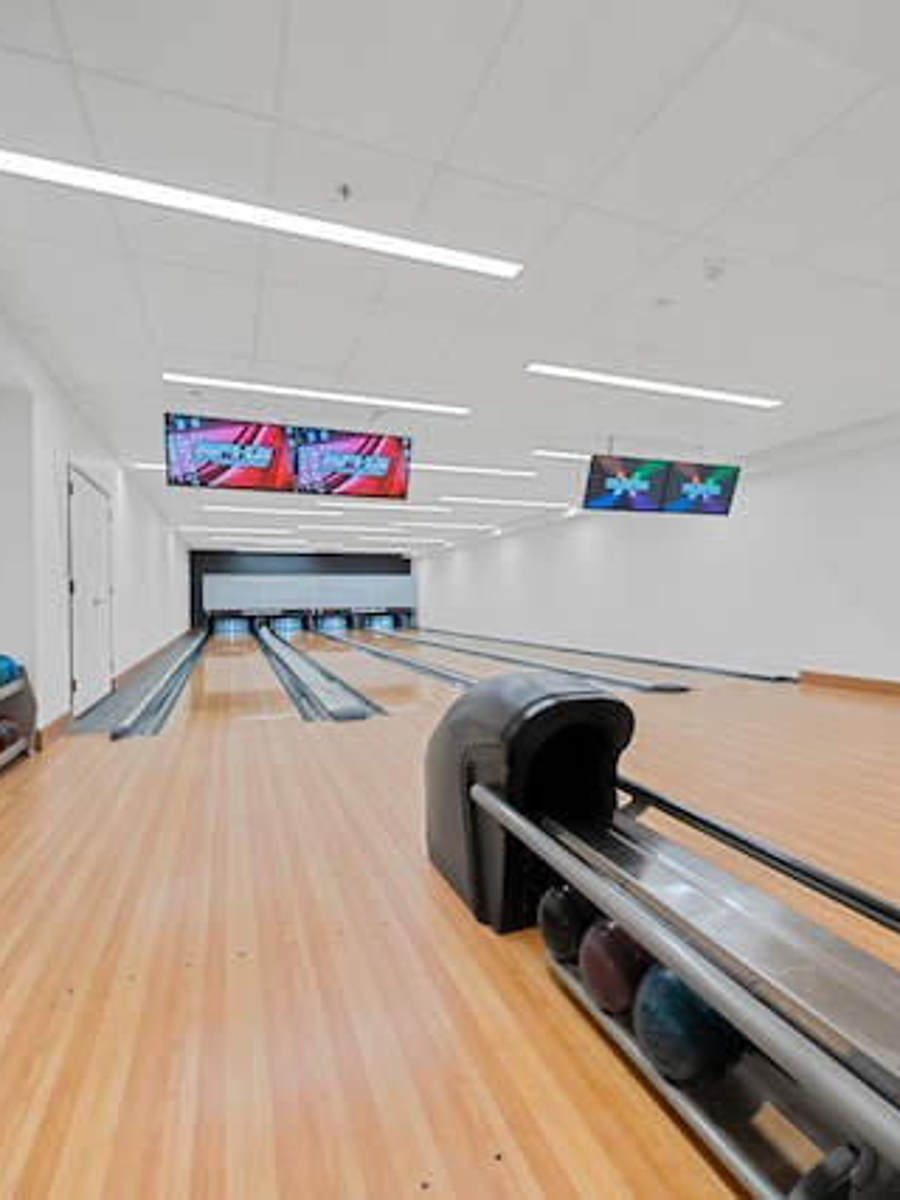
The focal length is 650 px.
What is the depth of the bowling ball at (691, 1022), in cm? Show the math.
Edge pixels: (637, 987), (725, 1074)
Actual span ≈ 25.4 cm
Apparent span = √((725 - 637)² + (1074 - 987)²) = 124 px
Depth = focal length · actual span / apparent span = 650 · 25.4 / 124 = 133.1 cm
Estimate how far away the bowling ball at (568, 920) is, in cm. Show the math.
Edge pixels: (577, 891), (548, 953)
Actual span ≈ 18.3 cm
Apparent span = √((577 - 548)² + (953 - 891)²) = 68 px
Depth = focal length · actual span / apparent span = 650 · 18.3 / 68 = 174.9 cm
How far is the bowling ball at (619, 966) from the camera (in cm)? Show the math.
Edge pixels: (627, 933), (594, 1002)
Actual span ≈ 18.1 cm
Apparent span = √((627 - 594)² + (1002 - 933)²) = 76 px
Depth = focal length · actual span / apparent span = 650 · 18.1 / 76 = 154.8 cm
